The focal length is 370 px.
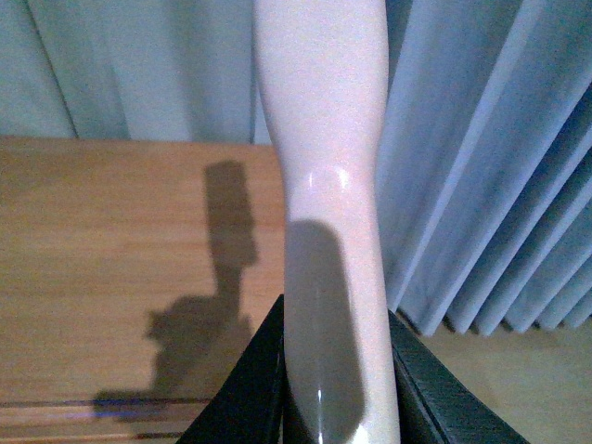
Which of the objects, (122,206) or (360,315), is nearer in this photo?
(360,315)

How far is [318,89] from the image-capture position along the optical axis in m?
0.091

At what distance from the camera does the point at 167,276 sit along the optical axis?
1.251 ft

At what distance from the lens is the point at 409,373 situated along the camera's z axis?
70 millimetres

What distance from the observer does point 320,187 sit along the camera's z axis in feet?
0.279

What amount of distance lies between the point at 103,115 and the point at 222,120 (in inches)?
6.77

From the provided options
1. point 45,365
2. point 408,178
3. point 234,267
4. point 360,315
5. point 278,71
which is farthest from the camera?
point 408,178

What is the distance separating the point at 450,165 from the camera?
56.9cm

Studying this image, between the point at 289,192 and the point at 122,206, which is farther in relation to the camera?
the point at 122,206

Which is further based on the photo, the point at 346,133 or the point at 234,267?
the point at 234,267

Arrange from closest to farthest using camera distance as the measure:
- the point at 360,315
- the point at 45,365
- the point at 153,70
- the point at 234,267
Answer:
the point at 360,315, the point at 45,365, the point at 234,267, the point at 153,70

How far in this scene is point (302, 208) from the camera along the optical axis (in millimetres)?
84

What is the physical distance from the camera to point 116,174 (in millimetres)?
505

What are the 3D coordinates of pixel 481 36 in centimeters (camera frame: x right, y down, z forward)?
(23.1, -23.1, 45.9)

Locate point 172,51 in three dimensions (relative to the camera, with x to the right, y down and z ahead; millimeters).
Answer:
(-165, -227, 491)

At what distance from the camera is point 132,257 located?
0.396 m

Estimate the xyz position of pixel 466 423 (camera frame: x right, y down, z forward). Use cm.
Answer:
(2.8, 3.3, 6.0)

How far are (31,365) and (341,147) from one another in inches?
13.45

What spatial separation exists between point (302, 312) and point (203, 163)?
498mm

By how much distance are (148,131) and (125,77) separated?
84 millimetres

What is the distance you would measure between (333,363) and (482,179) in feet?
2.084

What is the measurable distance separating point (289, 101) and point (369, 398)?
70 mm

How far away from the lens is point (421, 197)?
0.636m
